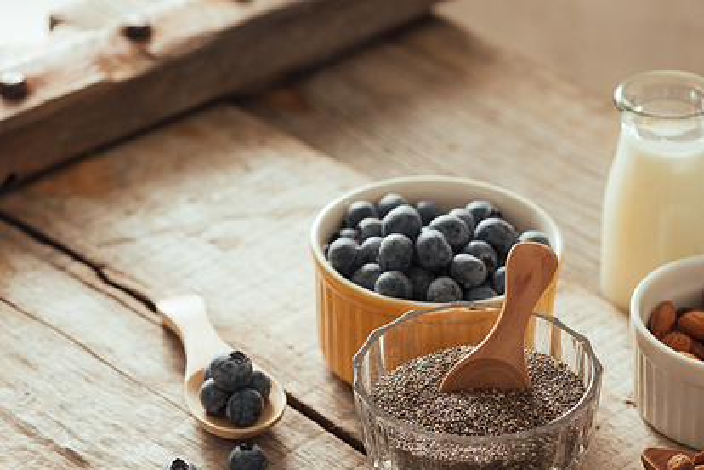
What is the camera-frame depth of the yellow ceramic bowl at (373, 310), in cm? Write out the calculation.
Opposite edges: (320, 349), (556, 223)
True span parallel to the image plane ≈ 11.5 cm
Span in pixels = √((556 - 320)² + (349 - 223)²) = 268 px
Focal length ≈ 2130 px
Distance = focal length × true span / span in pixels = 2130 × 11.5 / 268 = 91.4 cm
